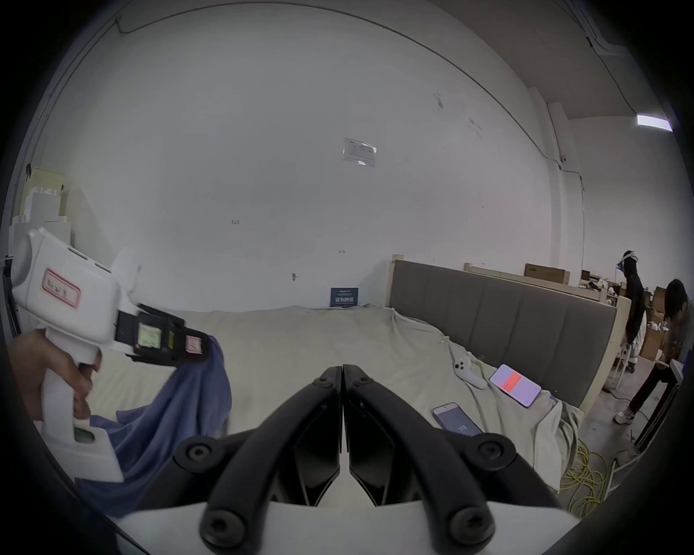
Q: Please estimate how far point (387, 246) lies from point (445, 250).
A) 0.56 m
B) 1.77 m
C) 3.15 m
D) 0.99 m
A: A
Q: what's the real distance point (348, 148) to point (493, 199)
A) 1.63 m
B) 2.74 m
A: A
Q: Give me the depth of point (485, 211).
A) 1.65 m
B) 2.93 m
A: A
